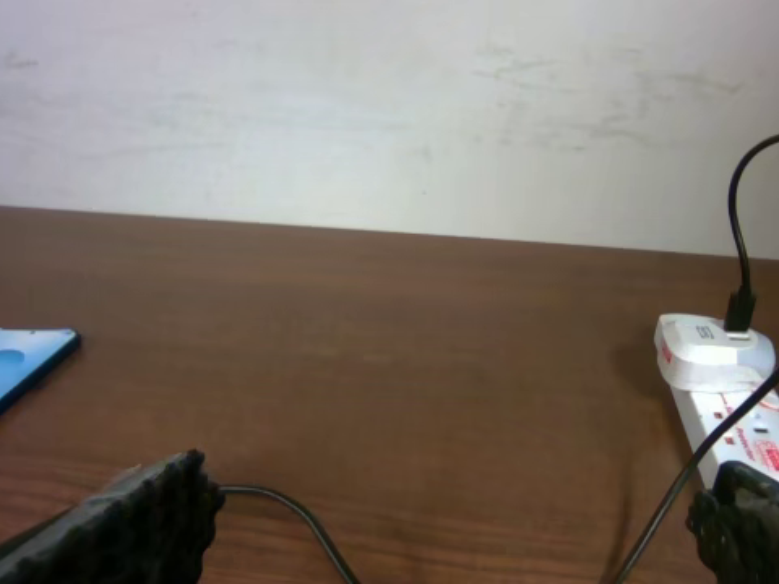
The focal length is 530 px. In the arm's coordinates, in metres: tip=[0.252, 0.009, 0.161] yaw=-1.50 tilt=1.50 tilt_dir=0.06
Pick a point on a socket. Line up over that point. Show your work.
Socket: pixel (760, 446)
Going straight down, the gripper lands: below the picture
Offset right in the picture ≈ 0.179 m
Offset up in the picture ≈ 0.162 m
Picture right, in the arm's axes = (cos(yaw), sin(yaw)) = (cos(-1.50), sin(-1.50)) = (0.071, -0.997)
Picture up, in the arm's axes = (-sin(yaw), cos(yaw)) = (0.997, 0.071)
Move = offset right × picture right + offset up × picture up = 0.179 × (0.071, -0.997) + 0.162 × (0.997, 0.071) = (0.174, -0.167) m
Target = tip + move = (0.252, 0.009) + (0.174, -0.167) = (0.426, -0.158) m
Length of the move = √(0.174² + (-0.167)²) = 0.241 m
Already lined up (within 0.02 m)? 0.241 ≥ 0.02, so no
